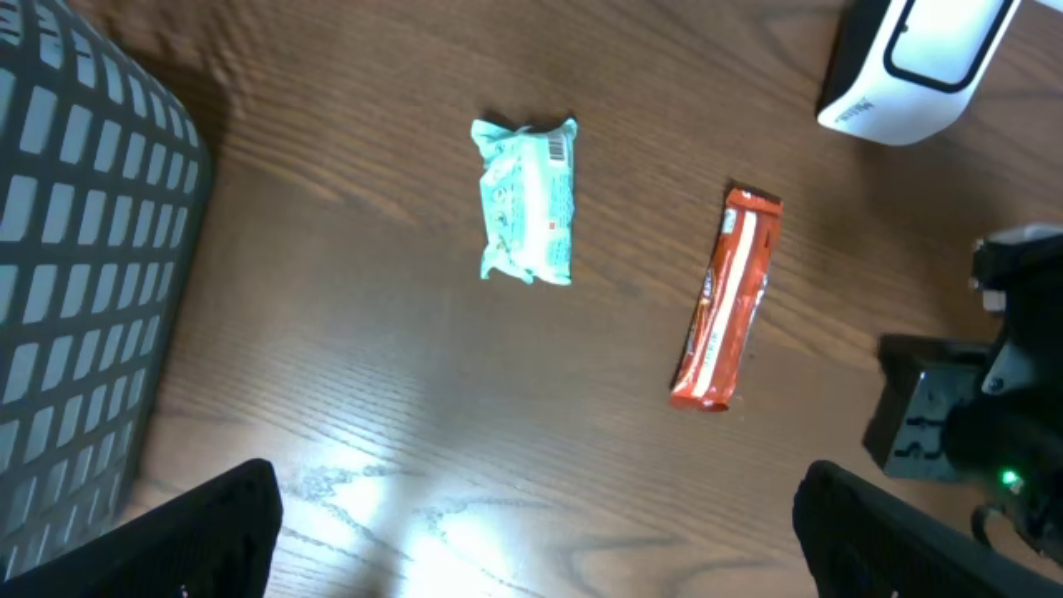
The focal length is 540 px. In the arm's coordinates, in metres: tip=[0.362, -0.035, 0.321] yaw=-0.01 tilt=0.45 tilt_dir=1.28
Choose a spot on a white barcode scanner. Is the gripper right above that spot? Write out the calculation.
White barcode scanner: pixel (917, 44)
Going straight down, the gripper lands at: (475, 329)
Offset right in the picture ≈ 0.302 m
Offset up in the picture ≈ 0.207 m
Picture right, in the arm's axes = (cos(yaw), sin(yaw)) = (cos(-0.01), sin(-0.01)) = (1.000, -0.010)
Picture up, in the arm's axes = (-sin(yaw), cos(yaw)) = (0.010, 1.000)
Move = offset right * picture right + offset up * picture up = 0.302 * (1.000, -0.010) + 0.207 * (0.010, 1.000) = (0.304, 0.204) m
Target = tip + move = (0.362, -0.035) + (0.304, 0.204) = (0.666, 0.169) m
Distance to move = sqrt(0.304^2 + 0.204^2) = 0.366 m
Lined up (within 0.02 m)? 0.366 >= 0.02, so no
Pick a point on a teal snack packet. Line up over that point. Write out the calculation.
Teal snack packet: pixel (525, 181)
Going straight down, the gripper lands at: (475, 329)
Offset right in the picture ≈ 0.034 m
Offset up in the picture ≈ 0.108 m
Picture right, in the arm's axes = (cos(yaw), sin(yaw)) = (cos(-0.01), sin(-0.01)) = (1.000, -0.010)
Picture up, in the arm's axes = (-sin(yaw), cos(yaw)) = (0.010, 1.000)
Move = offset right * picture right + offset up * picture up = 0.034 * (1.000, -0.010) + 0.108 * (0.010, 1.000) = (0.035, 0.108) m
Target = tip + move = (0.362, -0.035) + (0.035, 0.108) = (0.397, 0.073) m
Distance to move = sqrt(0.035^2 + 0.108^2) = 0.114 m
Lined up to begin with (within 0.02 m)? 0.114 >= 0.02, so no
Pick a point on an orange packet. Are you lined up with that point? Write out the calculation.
Orange packet: pixel (736, 279)
Going straight down, the gripper lands at: (475, 329)
Offset right in the picture ≈ 0.212 m
Offset up in the picture ≈ 0.041 m
Picture right, in the arm's axes = (cos(yaw), sin(yaw)) = (cos(-0.01), sin(-0.01)) = (1.000, -0.010)
Picture up, in the arm's axes = (-sin(yaw), cos(yaw)) = (0.010, 1.000)
Move = offset right * picture right + offset up * picture up = 0.212 * (1.000, -0.010) + 0.041 * (0.010, 1.000) = (0.212, 0.039) m
Target = tip + move = (0.362, -0.035) + (0.212, 0.039) = (0.574, 0.004) m
Distance to move = sqrt(0.212^2 + 0.039^2) = 0.216 m
Lined up (within 0.02 m)? 0.216 >= 0.02, so no
